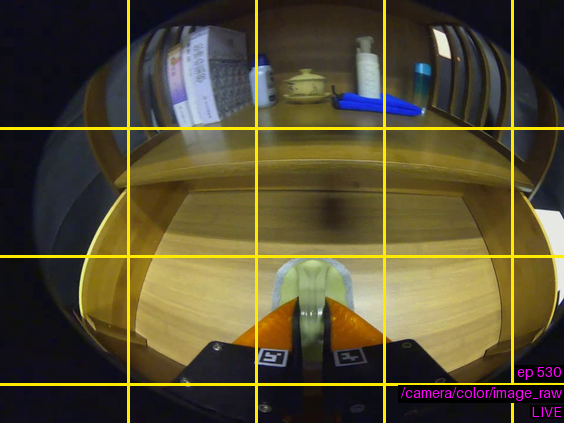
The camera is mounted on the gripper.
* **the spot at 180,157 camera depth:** 186 millimetres
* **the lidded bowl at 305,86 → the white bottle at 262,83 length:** 78 millimetres
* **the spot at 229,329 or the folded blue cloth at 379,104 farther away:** The folded blue cloth at 379,104
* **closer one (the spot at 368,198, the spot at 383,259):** The spot at 383,259
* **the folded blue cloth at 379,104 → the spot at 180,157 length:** 314 millimetres
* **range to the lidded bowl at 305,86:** 272 millimetres
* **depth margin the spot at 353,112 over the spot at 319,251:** 38 millimetres
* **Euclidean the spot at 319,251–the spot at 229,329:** 134 millimetres
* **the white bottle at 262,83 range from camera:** 268 millimetres
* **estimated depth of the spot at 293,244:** 207 millimetres
